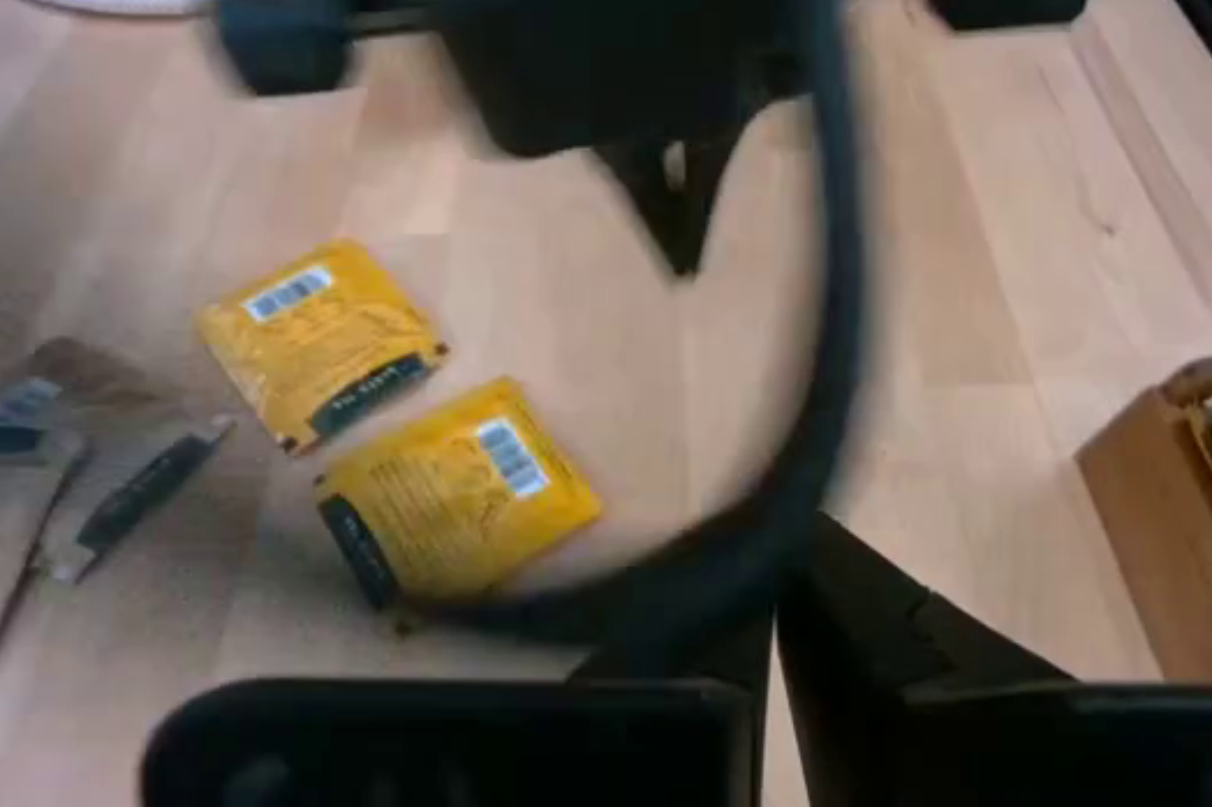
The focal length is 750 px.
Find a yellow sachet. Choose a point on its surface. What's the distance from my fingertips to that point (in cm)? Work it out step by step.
Where the fingertips would meet: at (777, 528), depth ≈ 11.0 cm
Yellow sachet: at (322, 343), depth ≈ 26.8 cm
Ahead = object depth - fingertip depth = 26.8 - 11.0 = 15.8 cm
Right of the fingertips ≈ -14.9 cm
Down from the fingertips ≈ -3.9 cm
Distance = √(ahead² + right² + down²) = √(15.8² + (-14.9)² + (-3.9)²) = 22.1 cm
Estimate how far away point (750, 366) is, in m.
0.290
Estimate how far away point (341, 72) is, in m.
0.159
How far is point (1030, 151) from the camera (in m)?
0.378
